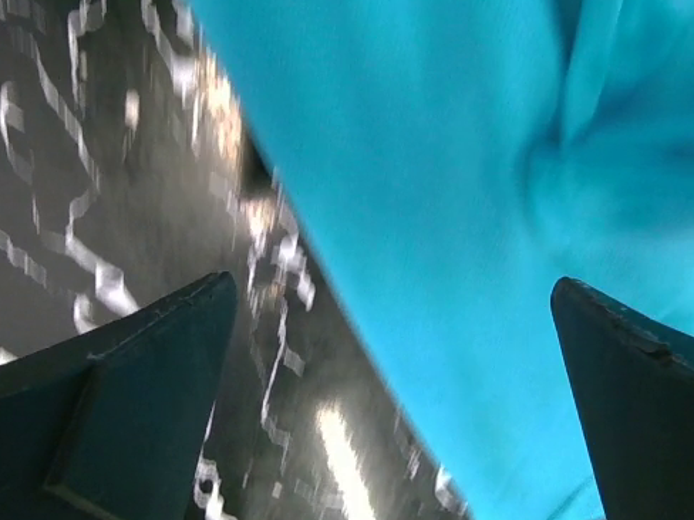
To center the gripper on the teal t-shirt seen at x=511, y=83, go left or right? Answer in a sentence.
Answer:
It's right for the teal t-shirt seen at x=511, y=83.
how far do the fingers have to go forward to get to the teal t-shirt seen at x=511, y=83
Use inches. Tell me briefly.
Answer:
About 2.5 inches along the axis.
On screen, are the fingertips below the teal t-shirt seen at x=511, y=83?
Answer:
Yes.
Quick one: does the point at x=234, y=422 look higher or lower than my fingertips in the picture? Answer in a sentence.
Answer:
In the picture, the point at x=234, y=422 appears lower than the fingertips.
